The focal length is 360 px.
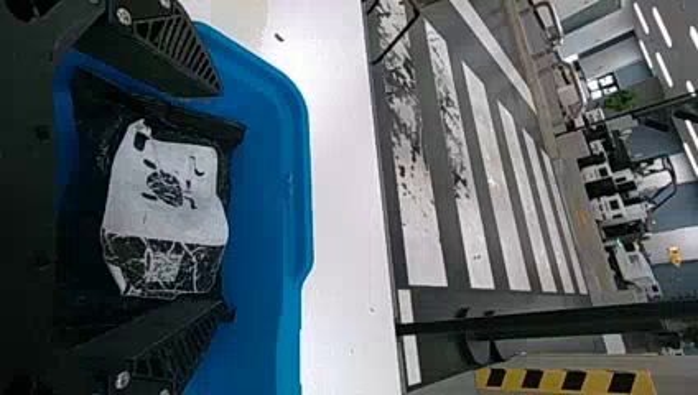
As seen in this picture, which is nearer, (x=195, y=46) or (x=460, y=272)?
(x=195, y=46)

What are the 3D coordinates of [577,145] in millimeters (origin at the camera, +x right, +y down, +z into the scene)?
(3763, -852, 5985)

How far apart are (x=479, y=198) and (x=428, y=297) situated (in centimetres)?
125.9

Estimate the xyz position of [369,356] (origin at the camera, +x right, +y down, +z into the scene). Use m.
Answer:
(0.014, 0.141, 0.312)

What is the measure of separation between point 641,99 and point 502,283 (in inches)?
233.97

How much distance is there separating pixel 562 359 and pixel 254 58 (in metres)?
2.370

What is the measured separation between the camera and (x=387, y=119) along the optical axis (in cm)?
206.6

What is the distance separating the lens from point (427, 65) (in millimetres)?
2792

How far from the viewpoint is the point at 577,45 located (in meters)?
6.892

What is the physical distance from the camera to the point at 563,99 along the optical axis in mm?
6651

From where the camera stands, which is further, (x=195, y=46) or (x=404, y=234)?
(x=404, y=234)

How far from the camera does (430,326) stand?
1.395 meters

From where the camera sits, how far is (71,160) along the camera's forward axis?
176 millimetres

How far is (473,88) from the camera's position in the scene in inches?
141.05

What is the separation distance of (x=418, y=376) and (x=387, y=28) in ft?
6.951

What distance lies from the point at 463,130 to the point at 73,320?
10.116 feet

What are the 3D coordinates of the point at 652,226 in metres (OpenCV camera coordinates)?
(5.271, 0.534, 6.245)

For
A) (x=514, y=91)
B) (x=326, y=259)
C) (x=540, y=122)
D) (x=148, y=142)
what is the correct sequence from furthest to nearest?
(x=540, y=122) → (x=514, y=91) → (x=326, y=259) → (x=148, y=142)

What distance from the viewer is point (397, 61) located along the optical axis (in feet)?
7.894

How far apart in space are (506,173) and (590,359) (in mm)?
2023

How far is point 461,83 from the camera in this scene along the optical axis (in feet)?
10.982

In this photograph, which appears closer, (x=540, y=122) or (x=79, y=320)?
(x=79, y=320)

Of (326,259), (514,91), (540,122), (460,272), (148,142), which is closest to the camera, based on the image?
(148,142)
